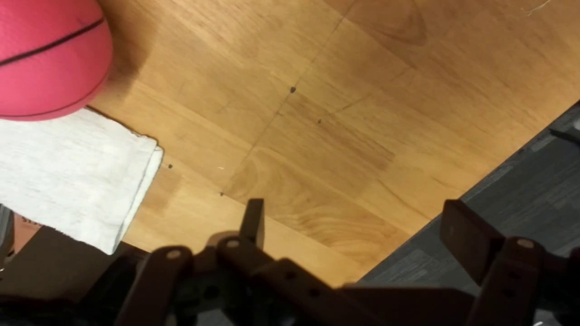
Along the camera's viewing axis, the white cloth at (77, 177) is 37.7 centimetres out.
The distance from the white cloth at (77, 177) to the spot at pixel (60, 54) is 19.6 centimetres.
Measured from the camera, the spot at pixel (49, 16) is 21.4 centimetres away.
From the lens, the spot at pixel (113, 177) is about 37.6 centimetres away.
